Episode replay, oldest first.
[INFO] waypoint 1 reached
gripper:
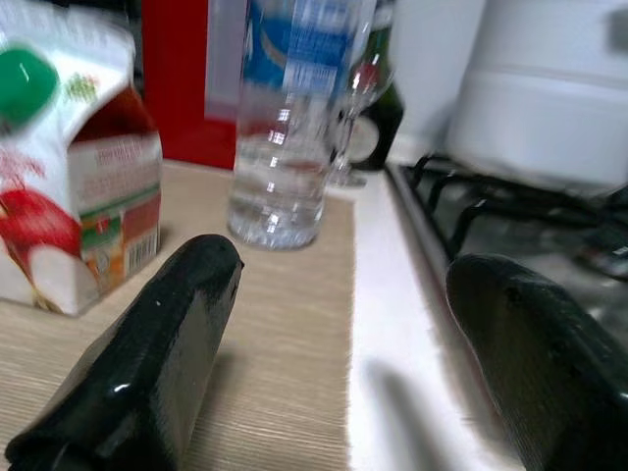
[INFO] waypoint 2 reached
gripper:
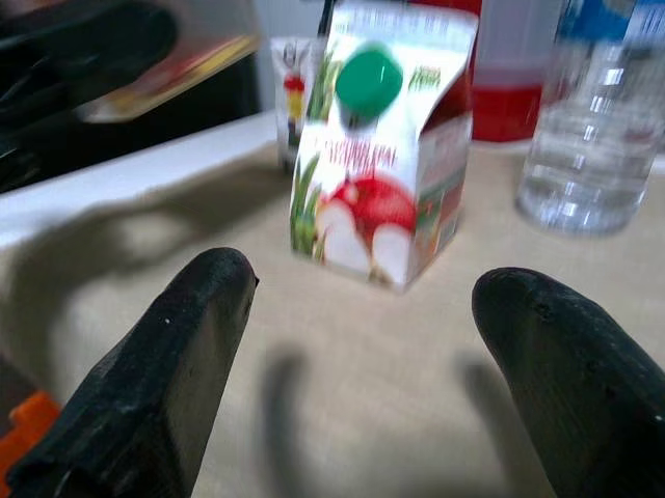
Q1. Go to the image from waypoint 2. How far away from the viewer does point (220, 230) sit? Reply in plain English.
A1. The distance from the camera to point (220, 230) is 24.8 centimeters.

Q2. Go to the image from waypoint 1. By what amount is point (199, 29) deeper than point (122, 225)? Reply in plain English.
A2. With point (122, 225) set to zero depth, point (199, 29) sits at 18.8 centimeters.

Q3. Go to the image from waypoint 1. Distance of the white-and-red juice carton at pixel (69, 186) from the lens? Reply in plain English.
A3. The camera depth at the white-and-red juice carton at pixel (69, 186) is 14.1 centimeters.

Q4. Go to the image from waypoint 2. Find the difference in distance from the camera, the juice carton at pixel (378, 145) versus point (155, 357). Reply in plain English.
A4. The extra depth of the juice carton at pixel (378, 145) over point (155, 357) is 11.5 centimeters.

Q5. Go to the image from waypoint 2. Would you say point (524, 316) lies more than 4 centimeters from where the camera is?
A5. yes

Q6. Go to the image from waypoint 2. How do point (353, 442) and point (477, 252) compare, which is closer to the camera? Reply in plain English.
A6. Weighing point (353, 442) against point (477, 252) for camera distance, the nearer is point (353, 442).

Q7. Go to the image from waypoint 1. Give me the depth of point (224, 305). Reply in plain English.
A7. Point (224, 305) has a depth from the camera of 9.0 centimeters.

